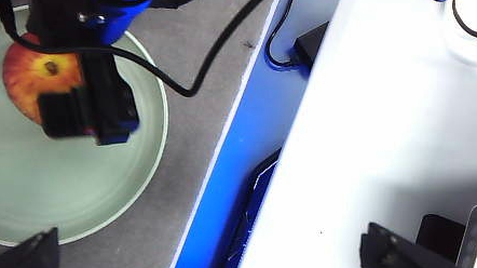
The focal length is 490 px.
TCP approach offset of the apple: 26.7 centimeters
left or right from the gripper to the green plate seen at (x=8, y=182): left
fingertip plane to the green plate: 25.0 centimeters
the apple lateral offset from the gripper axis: left by 14.1 centimeters
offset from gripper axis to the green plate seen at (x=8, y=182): left by 16.7 centimeters / down by 9.9 centimeters
